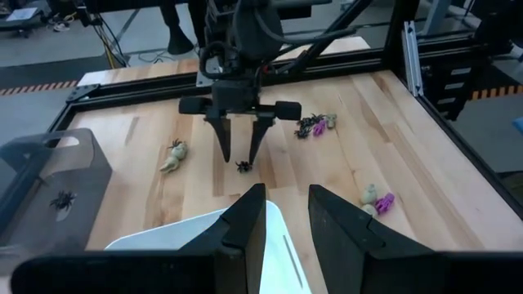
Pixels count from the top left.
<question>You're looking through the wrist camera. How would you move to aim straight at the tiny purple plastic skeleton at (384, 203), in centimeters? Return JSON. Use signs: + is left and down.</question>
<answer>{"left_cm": -15.5, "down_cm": 13.9}</answer>
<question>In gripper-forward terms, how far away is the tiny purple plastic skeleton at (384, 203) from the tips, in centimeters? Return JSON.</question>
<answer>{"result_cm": 22.0}</answer>
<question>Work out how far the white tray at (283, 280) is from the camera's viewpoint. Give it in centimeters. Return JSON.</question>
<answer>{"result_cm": 31.0}</answer>
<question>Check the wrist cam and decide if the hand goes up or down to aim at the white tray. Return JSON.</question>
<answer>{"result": "down"}</answer>
